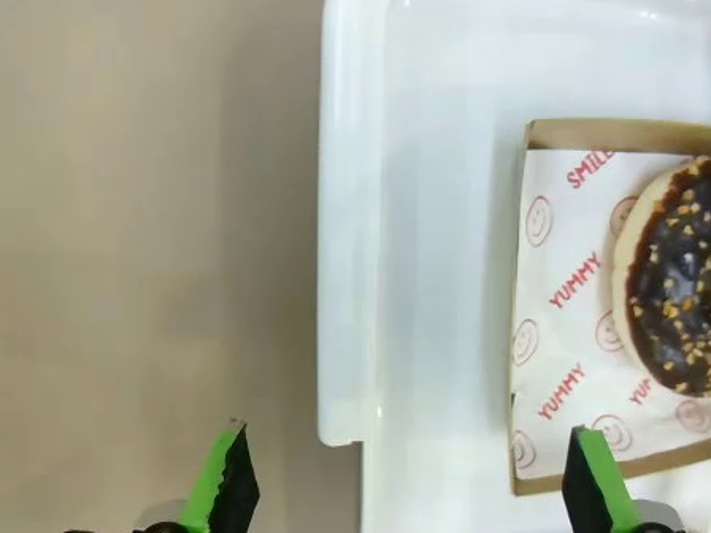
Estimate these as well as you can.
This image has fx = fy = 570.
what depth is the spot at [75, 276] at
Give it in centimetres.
19.4cm from the camera.
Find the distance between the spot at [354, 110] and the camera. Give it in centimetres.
Depth: 16.8cm.
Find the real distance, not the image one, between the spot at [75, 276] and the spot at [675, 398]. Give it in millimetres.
I get 252mm.
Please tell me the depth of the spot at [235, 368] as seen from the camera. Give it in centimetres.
Looks like 20.7cm.
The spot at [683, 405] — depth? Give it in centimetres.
Close to 22.2cm.
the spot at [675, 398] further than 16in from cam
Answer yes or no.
No.
